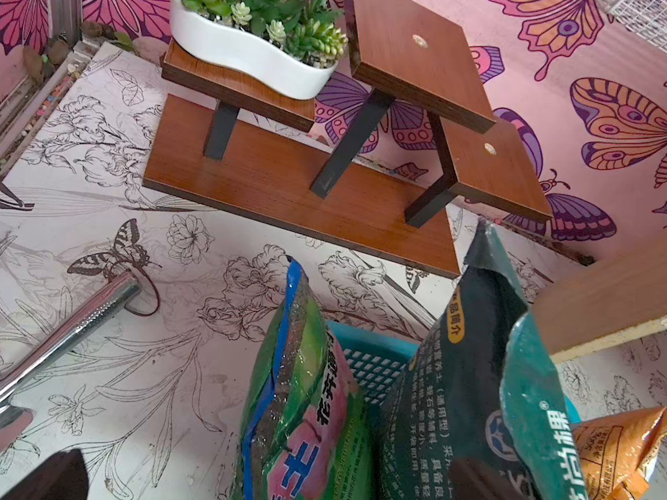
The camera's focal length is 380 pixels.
Let me know the depth of the point at column 262, row 274.
=> 17.7 inches
From the camera's point of view, is the point at column 145, row 85 more than 10 inches away? Return a boolean.
=> True
What is the distance between the camera and the point at column 650, row 150?
=> 27.1 inches
The point at column 465, row 73 closer than the point at column 538, row 458? Return a boolean.
=> False
Tell me how far into the scene the point at column 397, row 334 sits, measured from the camera.
=> 20.2 inches
Depth reading at the point at column 91, row 406?
=> 11.7 inches
